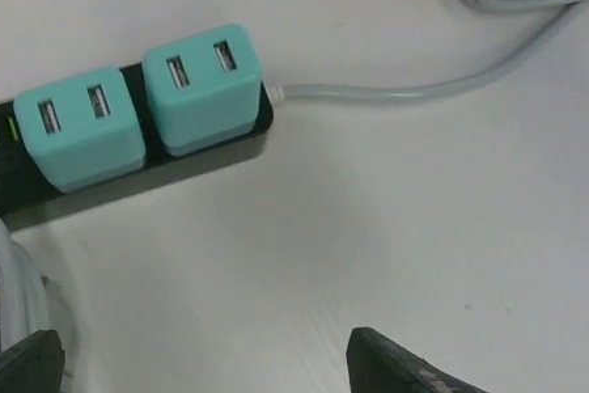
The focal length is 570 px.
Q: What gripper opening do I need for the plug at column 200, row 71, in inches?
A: The plug at column 200, row 71 has a width of 1.6 in.
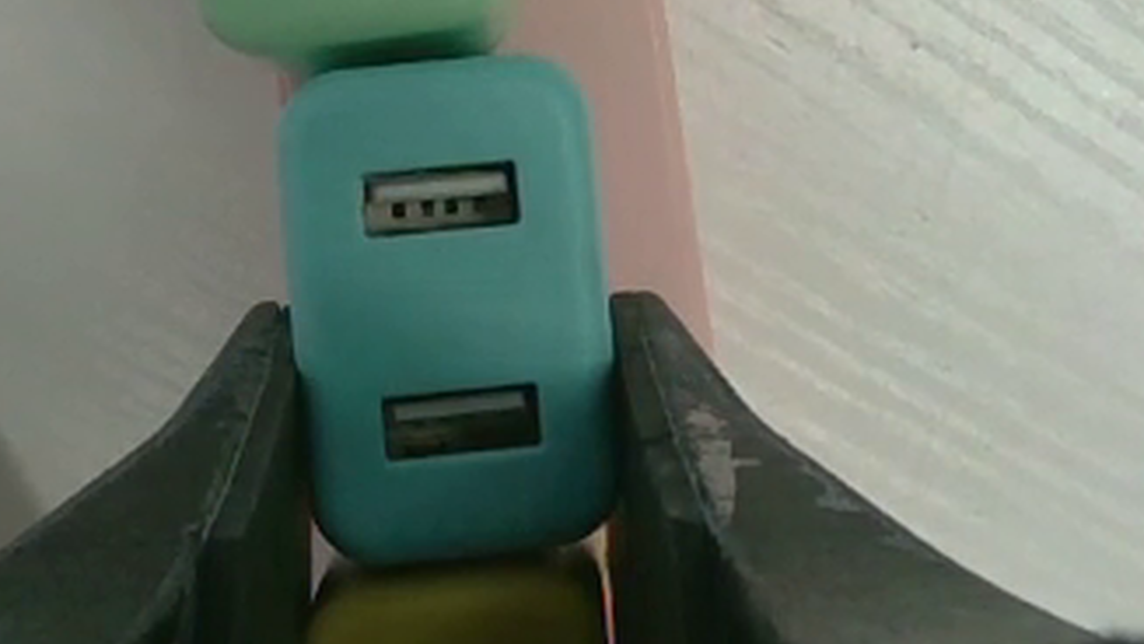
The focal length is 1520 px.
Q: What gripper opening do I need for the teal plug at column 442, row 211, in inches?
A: The teal plug at column 442, row 211 has a width of 1.0 in.
